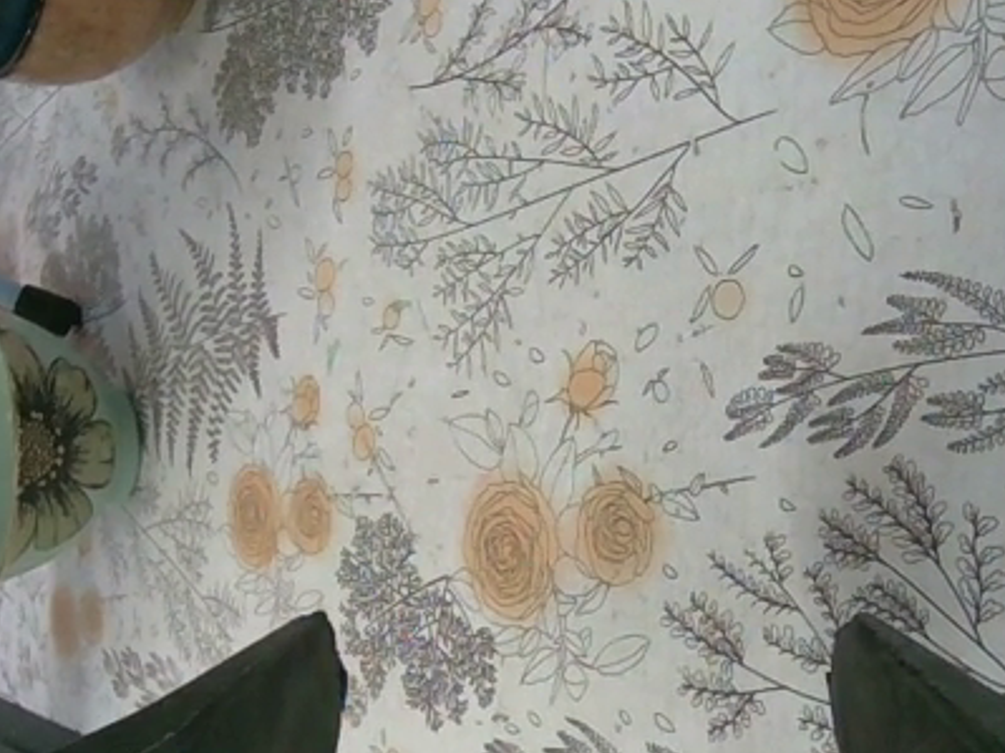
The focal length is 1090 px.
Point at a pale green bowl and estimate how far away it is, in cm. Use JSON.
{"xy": [34, 416], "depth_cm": 41.8}
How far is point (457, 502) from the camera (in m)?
0.319
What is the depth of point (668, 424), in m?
0.259
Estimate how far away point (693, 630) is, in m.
0.256
